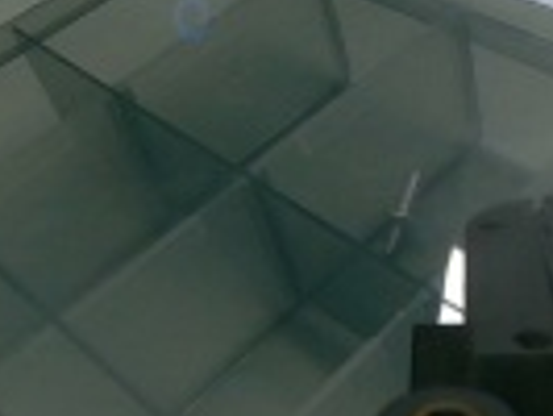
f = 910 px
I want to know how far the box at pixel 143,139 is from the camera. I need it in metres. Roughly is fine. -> Approx. 0.22 metres.
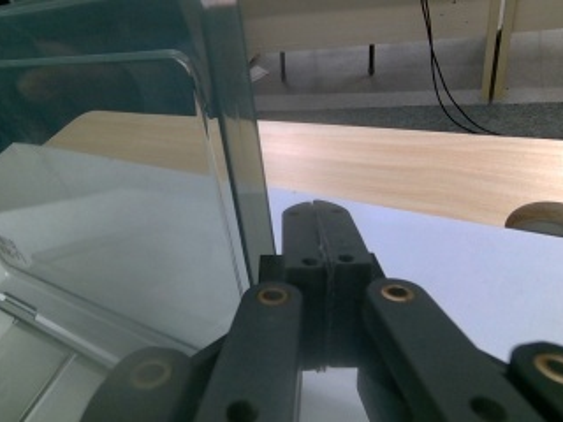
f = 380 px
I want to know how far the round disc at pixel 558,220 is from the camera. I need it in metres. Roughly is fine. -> Approx. 0.22 metres.
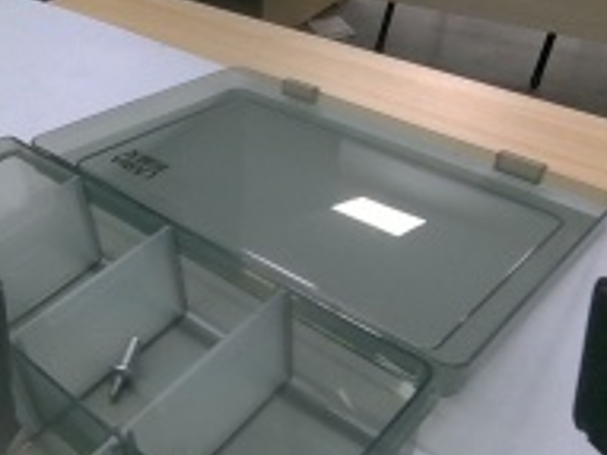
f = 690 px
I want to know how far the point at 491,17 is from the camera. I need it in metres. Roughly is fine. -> Approx. 1.45 metres.
